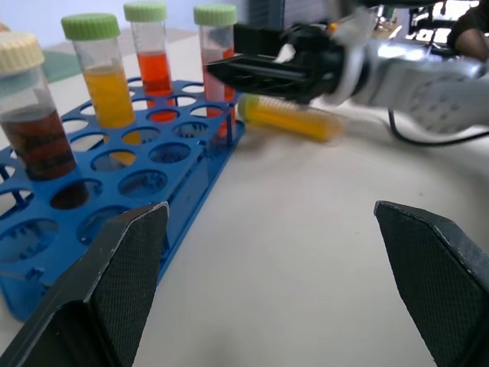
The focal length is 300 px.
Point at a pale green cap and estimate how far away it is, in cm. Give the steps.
Position in the image: (208, 14)
Edges: (194, 14), (236, 14)
Span in the image = 236 − 194 = 42 px
Actual span ≈ 3.2 cm
Distance = focal length × actual span / span in the image = 300 × 3.2 / 42 = 22.9 cm
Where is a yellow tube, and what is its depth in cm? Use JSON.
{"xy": [319, 125], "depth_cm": 30.2}
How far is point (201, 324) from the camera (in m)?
0.153
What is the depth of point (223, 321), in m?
0.154
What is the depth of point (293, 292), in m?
0.168
